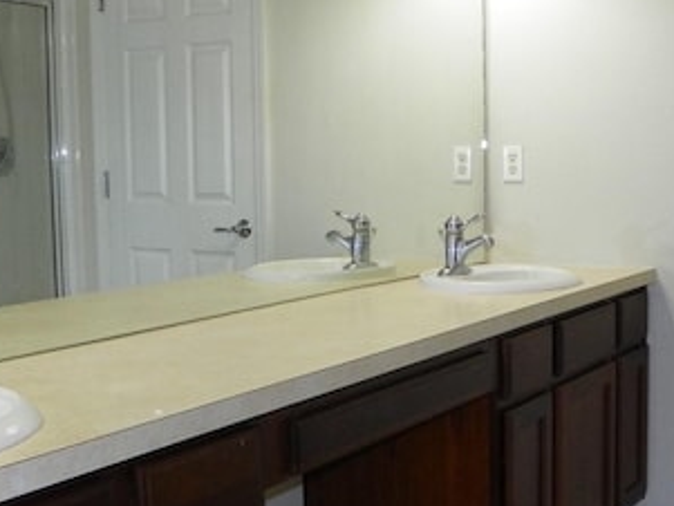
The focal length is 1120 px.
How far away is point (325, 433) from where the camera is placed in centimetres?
182

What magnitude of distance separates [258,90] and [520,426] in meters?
0.95

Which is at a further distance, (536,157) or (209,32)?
(536,157)

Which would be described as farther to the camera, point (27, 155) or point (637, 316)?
point (637, 316)

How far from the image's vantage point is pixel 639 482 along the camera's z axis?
3203 millimetres

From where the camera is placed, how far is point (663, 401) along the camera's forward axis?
324 cm

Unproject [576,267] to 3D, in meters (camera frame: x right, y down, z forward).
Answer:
(0.71, 0.04, 3.29)

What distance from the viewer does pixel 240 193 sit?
245 centimetres

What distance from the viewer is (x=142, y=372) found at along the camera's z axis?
1773 mm

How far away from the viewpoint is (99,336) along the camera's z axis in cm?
206

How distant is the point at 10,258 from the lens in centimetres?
189

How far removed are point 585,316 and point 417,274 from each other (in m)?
0.53

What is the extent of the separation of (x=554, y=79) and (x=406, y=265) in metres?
0.73

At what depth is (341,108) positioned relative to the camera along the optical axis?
9.38 ft

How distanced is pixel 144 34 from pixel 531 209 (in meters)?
1.58

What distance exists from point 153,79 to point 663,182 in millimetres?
1621

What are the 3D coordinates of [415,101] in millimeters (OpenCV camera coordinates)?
(223, -426, 3190)

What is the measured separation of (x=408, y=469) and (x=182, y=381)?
0.96 metres

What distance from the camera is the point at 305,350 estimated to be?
6.46ft

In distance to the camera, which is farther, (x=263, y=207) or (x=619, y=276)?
(x=619, y=276)

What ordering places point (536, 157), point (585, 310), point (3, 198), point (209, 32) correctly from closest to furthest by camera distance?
1. point (3, 198)
2. point (209, 32)
3. point (585, 310)
4. point (536, 157)

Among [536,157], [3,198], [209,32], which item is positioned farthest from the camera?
[536,157]

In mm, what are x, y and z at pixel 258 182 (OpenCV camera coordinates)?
(-172, -155, 2512)
